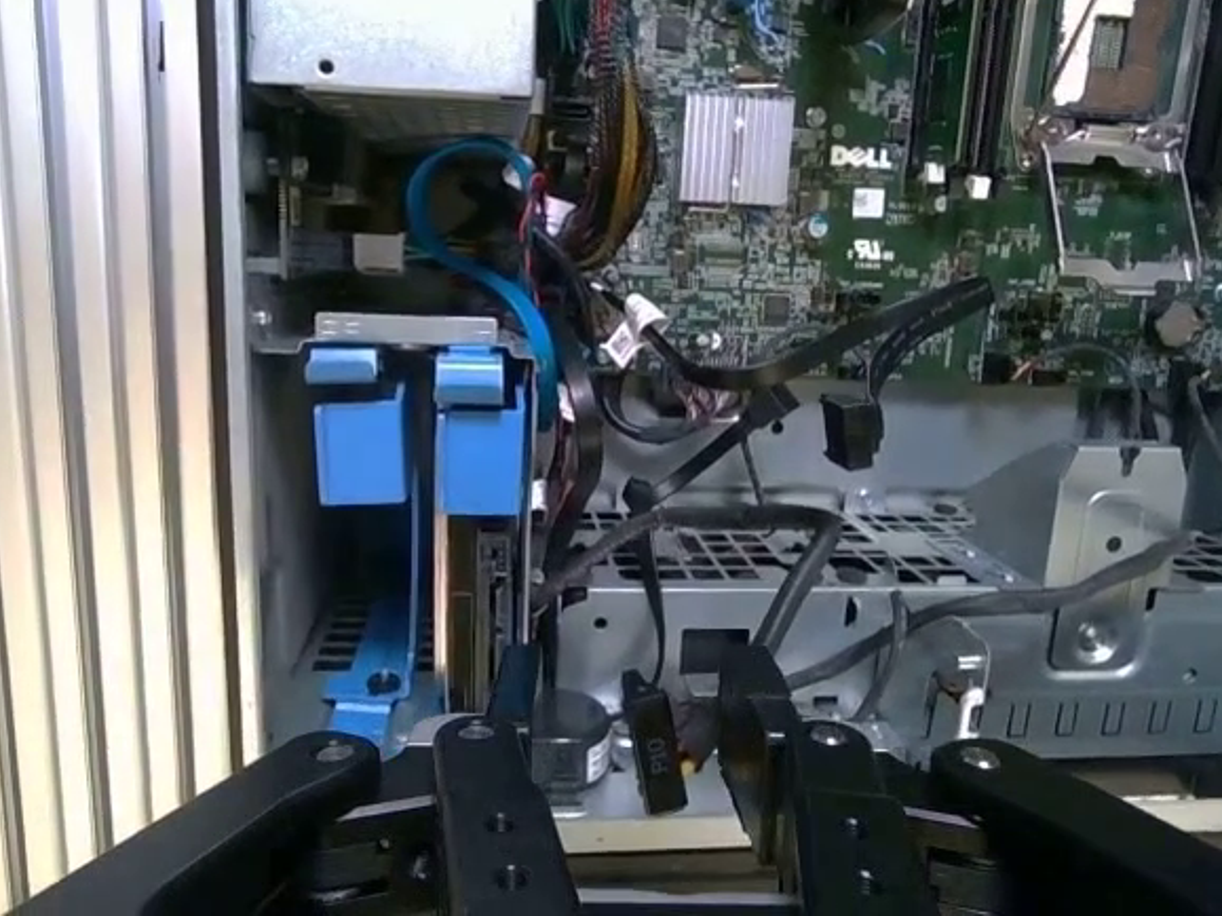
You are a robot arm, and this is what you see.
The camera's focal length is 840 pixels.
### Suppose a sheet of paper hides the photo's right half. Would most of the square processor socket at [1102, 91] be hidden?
yes

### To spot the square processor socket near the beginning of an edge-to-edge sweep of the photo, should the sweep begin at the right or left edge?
right

